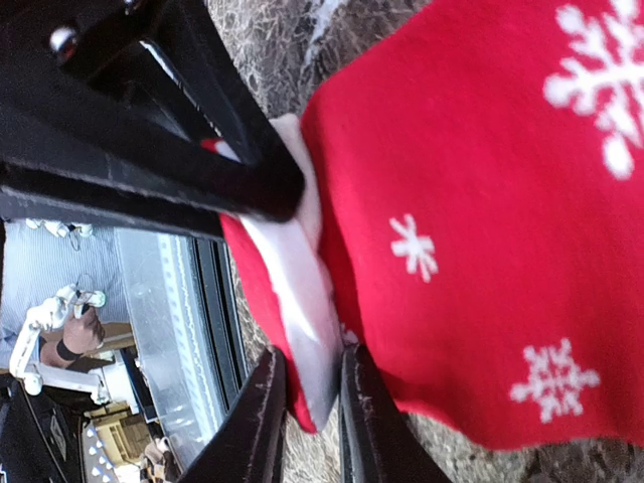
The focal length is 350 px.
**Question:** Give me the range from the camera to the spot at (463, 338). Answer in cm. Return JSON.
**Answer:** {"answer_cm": 5.6}

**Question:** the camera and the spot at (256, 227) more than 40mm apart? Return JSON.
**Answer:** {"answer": true}

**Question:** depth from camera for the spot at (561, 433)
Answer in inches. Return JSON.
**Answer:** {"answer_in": 1.7}

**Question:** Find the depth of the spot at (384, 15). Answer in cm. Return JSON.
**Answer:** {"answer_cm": 6.6}

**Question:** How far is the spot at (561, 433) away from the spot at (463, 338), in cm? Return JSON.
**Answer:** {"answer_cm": 2.6}

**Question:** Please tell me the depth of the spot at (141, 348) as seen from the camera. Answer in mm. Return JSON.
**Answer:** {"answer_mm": 503}

